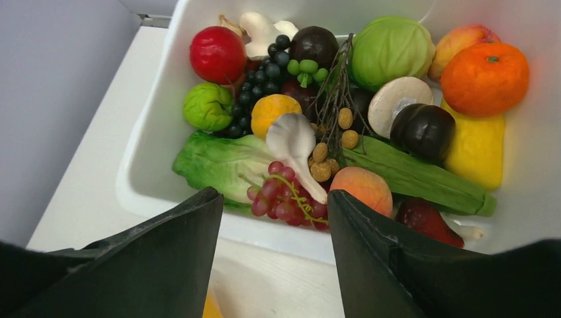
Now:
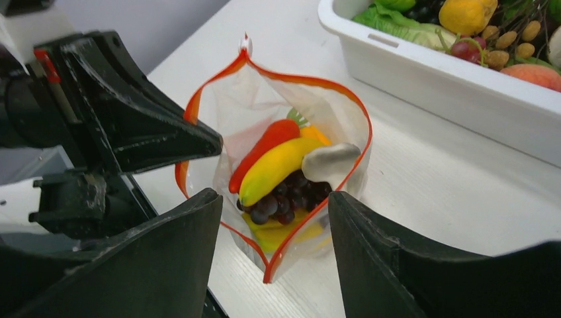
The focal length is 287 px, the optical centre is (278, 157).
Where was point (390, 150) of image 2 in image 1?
[274, 280]
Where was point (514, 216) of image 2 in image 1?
out of view
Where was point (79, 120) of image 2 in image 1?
moved
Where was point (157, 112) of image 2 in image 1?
moved
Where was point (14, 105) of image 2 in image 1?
moved
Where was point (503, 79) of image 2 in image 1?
[308, 241]
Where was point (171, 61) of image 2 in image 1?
[35, 241]
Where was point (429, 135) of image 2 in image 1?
hidden
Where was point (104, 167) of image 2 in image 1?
moved
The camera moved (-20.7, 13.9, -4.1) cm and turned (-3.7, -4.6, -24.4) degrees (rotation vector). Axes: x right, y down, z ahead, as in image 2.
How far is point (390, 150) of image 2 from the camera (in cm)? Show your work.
In image 1: (274, 280)
Lens distortion: small
With the camera's turn undone = (274, 280) rotated by (3.7, 4.6, 24.4) degrees = (251, 251)
Parallax in x = 251 − 390 = -139 px
Pixels from centre = 251 − 278 = -27 px
Depth = (focal length × move right − pixels from centre × move ahead) / parallax = (287 × (-20.7) − (-27) × (-4.1)) / (-139) = (-5940.9 − 110.7) / (-139) = -6051.6 / (-139) = 43.5 cm
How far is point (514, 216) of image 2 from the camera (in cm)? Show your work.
In image 1: out of view, so can't triangulate
Depth ≈ 35.9 cm
